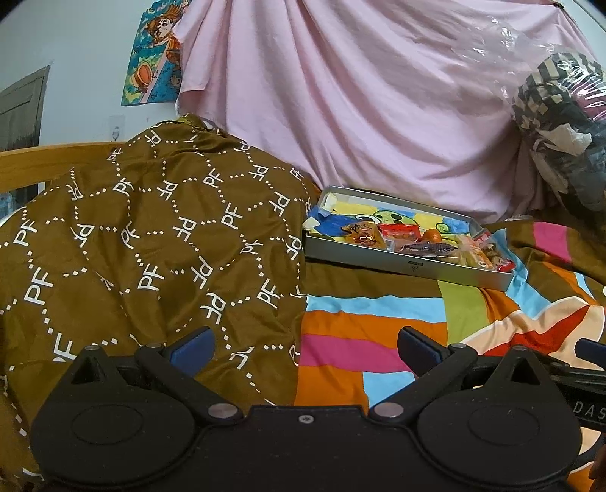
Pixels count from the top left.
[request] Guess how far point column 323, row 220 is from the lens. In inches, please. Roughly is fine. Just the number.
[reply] 20
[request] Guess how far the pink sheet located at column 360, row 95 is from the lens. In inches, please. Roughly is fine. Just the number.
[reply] 22
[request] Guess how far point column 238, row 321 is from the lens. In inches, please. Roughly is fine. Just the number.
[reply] 11
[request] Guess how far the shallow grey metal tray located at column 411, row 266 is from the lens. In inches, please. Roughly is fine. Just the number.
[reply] 16
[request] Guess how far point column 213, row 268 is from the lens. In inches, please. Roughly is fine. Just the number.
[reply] 13
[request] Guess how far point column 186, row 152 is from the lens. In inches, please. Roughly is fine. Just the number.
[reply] 15
